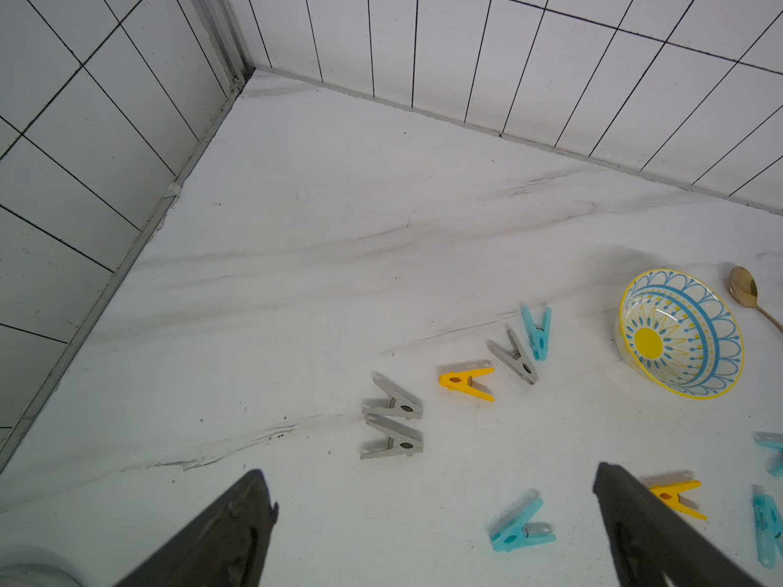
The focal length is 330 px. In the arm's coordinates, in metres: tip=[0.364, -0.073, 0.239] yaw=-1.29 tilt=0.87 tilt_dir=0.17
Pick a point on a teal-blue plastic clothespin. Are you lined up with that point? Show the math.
Teal-blue plastic clothespin: pixel (512, 538)
Going straight down, the gripper lands at: (392, 453)
Error right in the image ≈ 0.104 m
Error up in the image ≈ -0.063 m
Image right, in the arm's axes = (cos(yaw), sin(yaw)) = (cos(-1.29), sin(-1.29)) = (0.277, -0.961)
Image up, in the arm's axes = (-sin(yaw), cos(yaw)) = (0.961, 0.277)
Move = error right * image right + error up * image up = 0.104 * (0.277, -0.961) + (-0.063) * (0.961, 0.277) = (-0.032, -0.117) m
New position = tip + move = (0.364, -0.073) + (-0.032, -0.117) = (0.332, -0.190) m
Distance to move = sqrt((-0.032)^2 + (-0.117)^2) = 0.121 m
Lined up (within 0.02 m)? 0.121 >= 0.02, so no
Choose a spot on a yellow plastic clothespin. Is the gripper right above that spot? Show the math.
Yellow plastic clothespin: pixel (456, 380)
Going straight down, the gripper lands at: (392, 453)
Error right in the image ≈ 0.061 m
Error up in the image ≈ 0.060 m
Image right, in the arm's axes = (cos(yaw), sin(yaw)) = (cos(-1.29), sin(-1.29)) = (0.277, -0.961)
Image up, in the arm's axes = (-sin(yaw), cos(yaw)) = (0.961, 0.277)
Move = error right * image right + error up * image up = 0.061 * (0.277, -0.961) + 0.060 * (0.961, 0.277) = (0.075, -0.042) m
New position = tip + move = (0.364, -0.073) + (0.075, -0.042) = (0.439, -0.115) m
Distance to move = sqrt(0.075^2 + (-0.042)^2) = 0.086 m
Lined up (within 0.02 m)? 0.086 >= 0.02, so no
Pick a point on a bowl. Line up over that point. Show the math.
Bowl: pixel (677, 337)
Going straight down, the gripper lands at: (392, 453)
Error right in the image ≈ 0.302 m
Error up in the image ≈ 0.104 m
Image right, in the arm's axes = (cos(yaw), sin(yaw)) = (cos(-1.29), sin(-1.29)) = (0.277, -0.961)
Image up, in the arm's axes = (-sin(yaw), cos(yaw)) = (0.961, 0.277)
Move = error right * image right + error up * image up = 0.302 * (0.277, -0.961) + 0.104 * (0.961, 0.277) = (0.184, -0.261) m
New position = tip + move = (0.364, -0.073) + (0.184, -0.261) = (0.548, -0.334) m
Distance to move = sqrt(0.184^2 + (-0.261)^2) = 0.319 m
Lined up before moving (within 0.02 m)? 0.319 >= 0.02, so no
